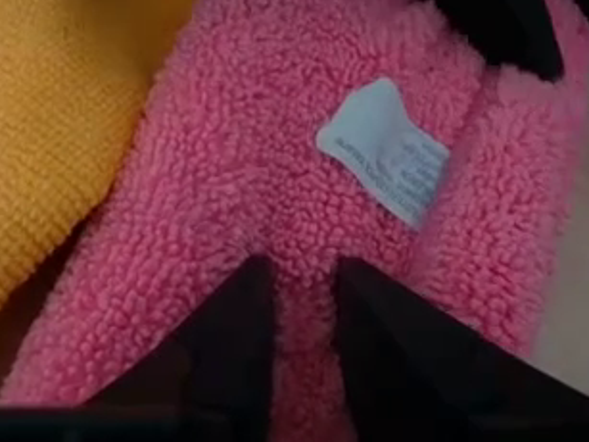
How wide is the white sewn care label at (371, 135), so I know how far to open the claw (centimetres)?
I'd estimate 2.4 cm.
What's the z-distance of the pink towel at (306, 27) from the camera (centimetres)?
Roughly 12.5 cm.
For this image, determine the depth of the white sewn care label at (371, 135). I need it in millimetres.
It's roughly 118 mm from the lens.
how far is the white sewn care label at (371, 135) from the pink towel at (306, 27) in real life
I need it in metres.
Around 0.026 m.
